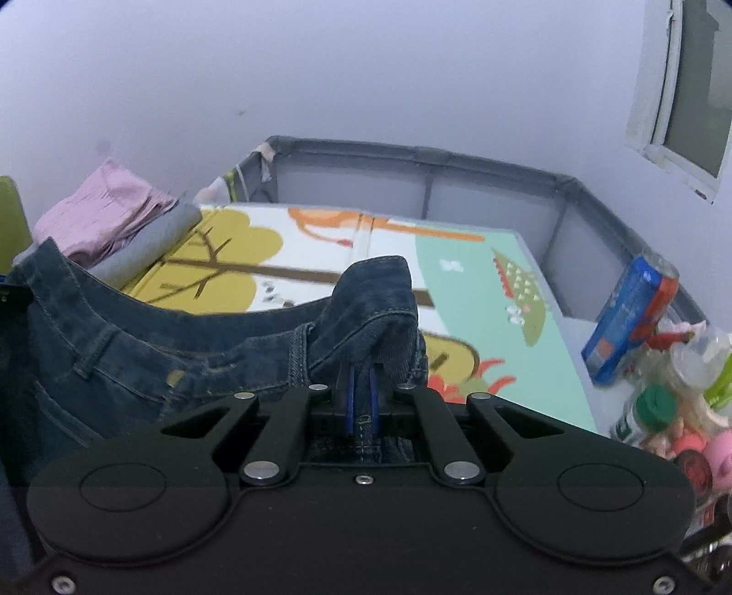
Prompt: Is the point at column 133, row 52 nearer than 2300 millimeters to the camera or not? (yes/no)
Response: yes

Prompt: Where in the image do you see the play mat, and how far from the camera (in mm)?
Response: column 481, row 275, 478 millimeters

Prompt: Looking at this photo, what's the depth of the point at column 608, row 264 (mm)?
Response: 1094 millimeters

